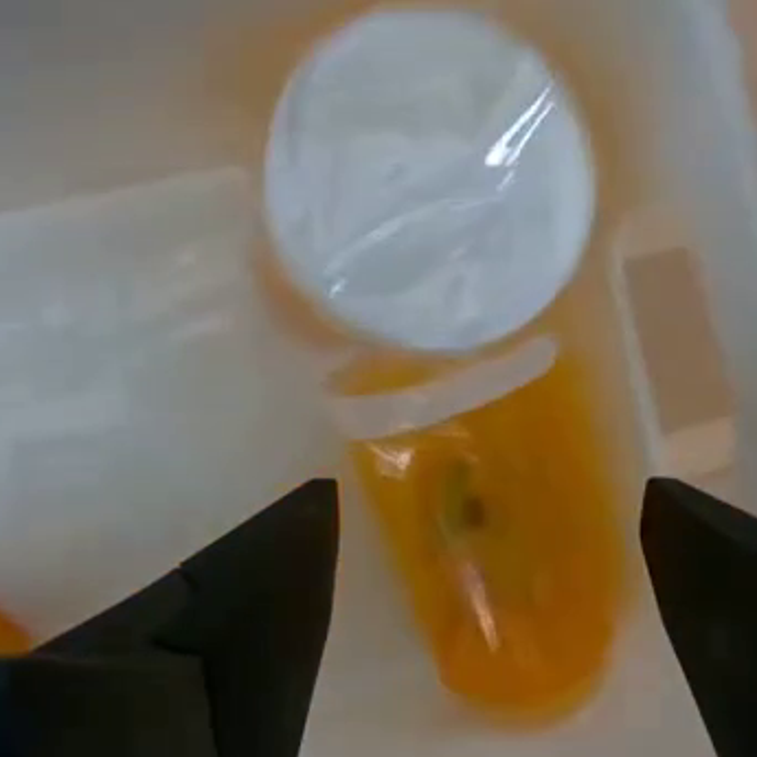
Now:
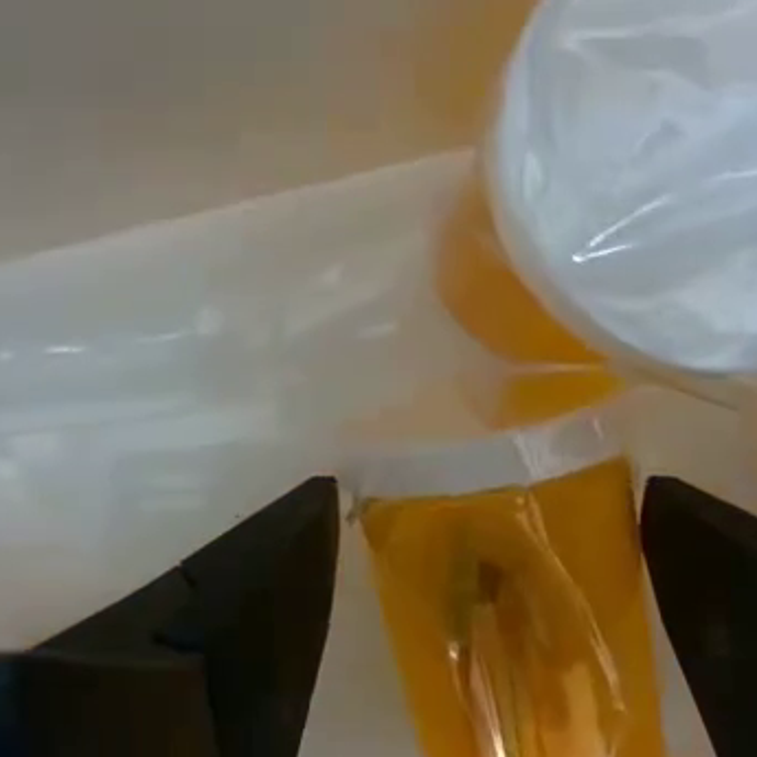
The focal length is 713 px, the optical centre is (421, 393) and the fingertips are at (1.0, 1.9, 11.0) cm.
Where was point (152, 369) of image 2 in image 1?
out of view
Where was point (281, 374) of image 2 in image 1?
[148, 353]
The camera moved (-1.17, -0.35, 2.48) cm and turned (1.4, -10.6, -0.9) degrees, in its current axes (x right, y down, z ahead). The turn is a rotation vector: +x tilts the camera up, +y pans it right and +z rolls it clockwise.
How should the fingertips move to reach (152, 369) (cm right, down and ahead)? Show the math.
In image 1: out of view, so can't triangulate
Depth by eye ~ 12.4 cm
Right of the camera = (x - centre x) * depth / focal length = (152 - 421) * 12.4 / 713 = -4.7 cm
Down from the camera = (y - centre y) * depth / focal length = (369 - 393) * 12.4 / 713 = -0.4 cm
From the fingertips = (right, down, depth) - fingertips = (-4.7, -0.4, 12.4) - (1.0, 1.9, 11.0) = (-5.7, -2.3, 1.4) cm
Between the fingers? no
